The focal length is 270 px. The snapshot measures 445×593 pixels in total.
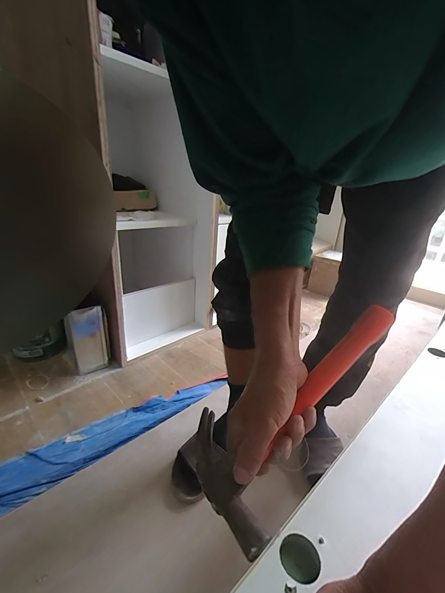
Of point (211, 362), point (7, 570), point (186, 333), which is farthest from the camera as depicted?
point (186, 333)

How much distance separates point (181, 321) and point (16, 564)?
0.81 meters

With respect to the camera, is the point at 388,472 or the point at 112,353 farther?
the point at 112,353

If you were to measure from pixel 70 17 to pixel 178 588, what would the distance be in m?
1.25

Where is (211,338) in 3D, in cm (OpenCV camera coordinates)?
(-4.6, 17.4, 112.5)

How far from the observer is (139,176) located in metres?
1.19

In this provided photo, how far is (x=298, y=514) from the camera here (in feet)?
0.88

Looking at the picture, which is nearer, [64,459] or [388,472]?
[388,472]

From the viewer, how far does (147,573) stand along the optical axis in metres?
0.44

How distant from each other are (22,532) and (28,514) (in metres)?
0.03

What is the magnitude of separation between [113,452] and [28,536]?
0.618 feet

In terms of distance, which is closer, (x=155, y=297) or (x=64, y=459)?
(x=64, y=459)

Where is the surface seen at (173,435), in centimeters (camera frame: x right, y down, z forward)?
(-12.1, 34.0, 67.2)

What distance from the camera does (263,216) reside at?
12.04 inches

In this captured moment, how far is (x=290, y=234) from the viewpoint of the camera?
30.6 centimetres

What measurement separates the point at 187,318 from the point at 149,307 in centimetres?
20.6

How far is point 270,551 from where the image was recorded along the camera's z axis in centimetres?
23.9

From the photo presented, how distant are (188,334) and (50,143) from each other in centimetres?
76.1

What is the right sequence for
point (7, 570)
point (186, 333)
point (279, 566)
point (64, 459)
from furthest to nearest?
point (186, 333)
point (64, 459)
point (7, 570)
point (279, 566)

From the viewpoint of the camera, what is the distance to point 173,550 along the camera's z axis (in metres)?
0.46

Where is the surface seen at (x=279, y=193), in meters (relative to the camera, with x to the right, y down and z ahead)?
(0.061, -0.112, 0.298)

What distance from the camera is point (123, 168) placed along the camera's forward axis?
3.623 feet

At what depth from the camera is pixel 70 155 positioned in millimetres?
747
